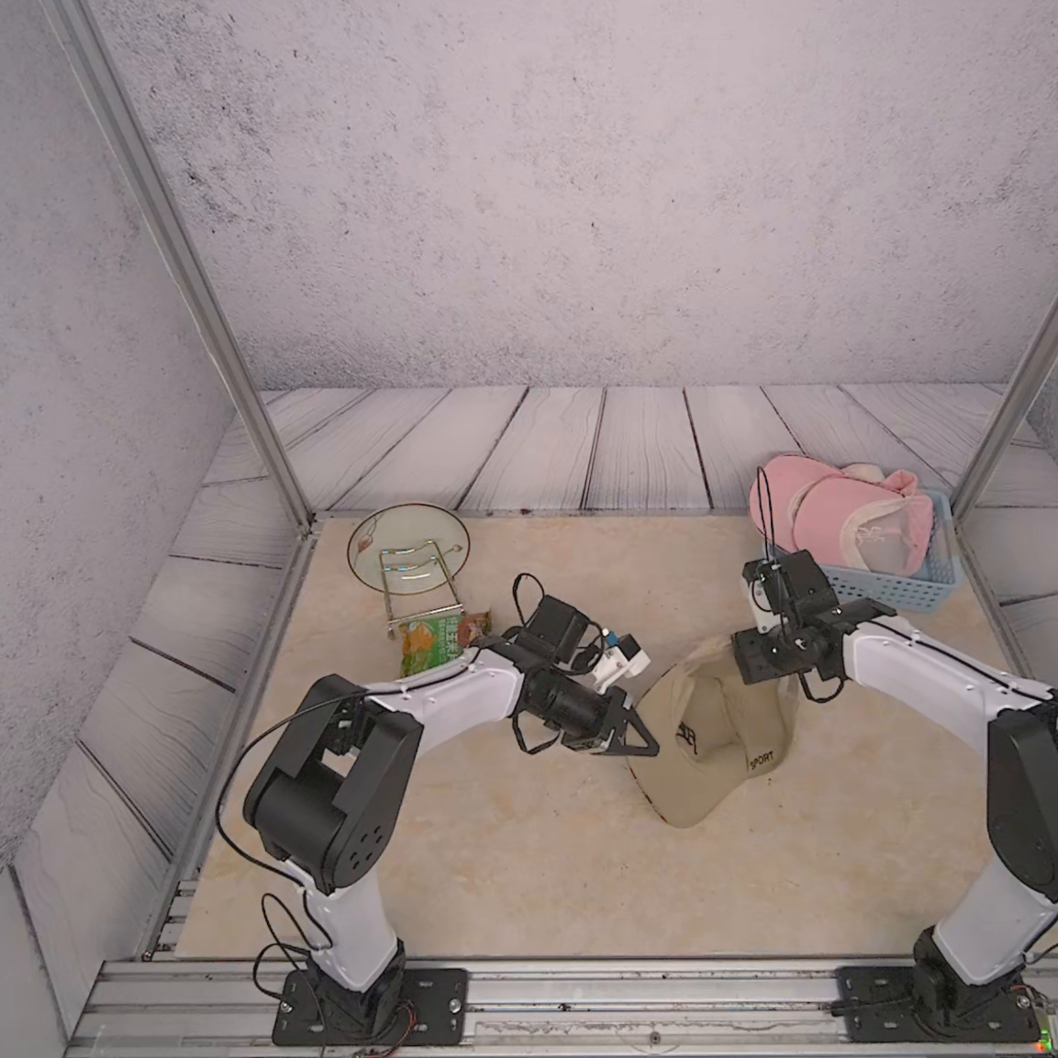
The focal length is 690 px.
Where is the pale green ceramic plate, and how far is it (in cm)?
(407, 547), 101.1 cm
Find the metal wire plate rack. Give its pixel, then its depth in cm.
(393, 618), 105.9 cm
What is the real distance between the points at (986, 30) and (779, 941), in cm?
102.7
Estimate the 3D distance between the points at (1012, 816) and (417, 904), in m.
0.65
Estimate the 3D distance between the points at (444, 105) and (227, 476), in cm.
60.0
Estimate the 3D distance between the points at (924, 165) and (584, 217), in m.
0.42
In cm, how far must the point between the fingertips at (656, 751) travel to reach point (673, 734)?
4.0
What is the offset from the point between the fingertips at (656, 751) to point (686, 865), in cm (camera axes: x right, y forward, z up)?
3.9, 1.6, -14.4
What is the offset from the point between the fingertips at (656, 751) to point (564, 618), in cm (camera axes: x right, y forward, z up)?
-10.8, -6.5, 16.7
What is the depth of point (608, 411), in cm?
111.0
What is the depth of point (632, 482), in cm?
122.2
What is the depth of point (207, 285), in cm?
94.0
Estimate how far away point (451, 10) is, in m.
0.73
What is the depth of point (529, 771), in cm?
92.7
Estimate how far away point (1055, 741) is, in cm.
51.9
